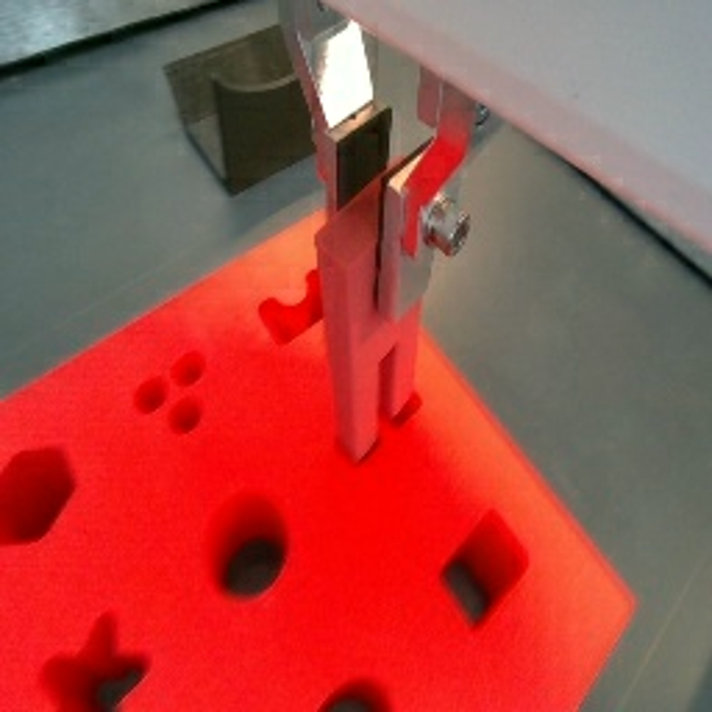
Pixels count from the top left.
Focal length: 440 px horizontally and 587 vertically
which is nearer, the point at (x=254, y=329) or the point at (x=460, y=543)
the point at (x=460, y=543)
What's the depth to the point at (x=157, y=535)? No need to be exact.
about 18 cm
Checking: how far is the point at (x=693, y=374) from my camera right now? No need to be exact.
about 31 cm
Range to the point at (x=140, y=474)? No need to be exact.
about 19 cm
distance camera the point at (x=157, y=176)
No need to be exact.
about 36 cm
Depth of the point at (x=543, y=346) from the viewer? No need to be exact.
about 31 cm
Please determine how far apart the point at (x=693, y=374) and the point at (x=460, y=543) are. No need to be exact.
about 24 cm
